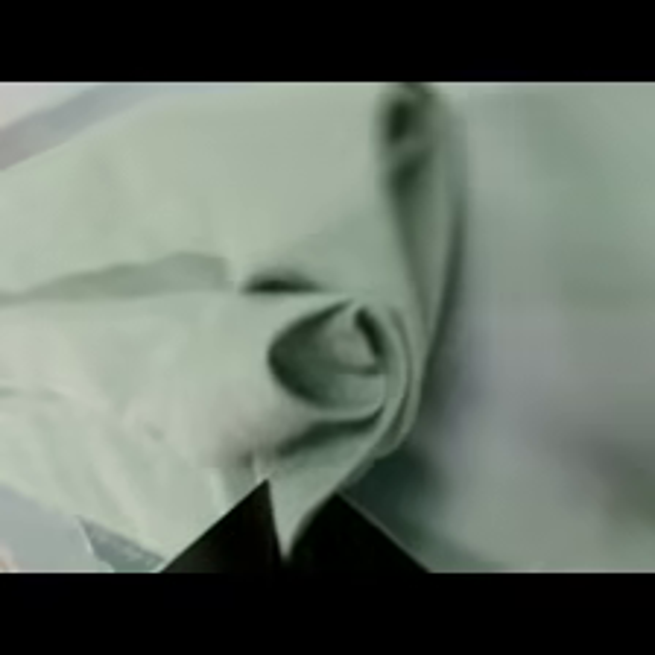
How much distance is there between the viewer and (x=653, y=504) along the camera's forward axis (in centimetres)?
12.9
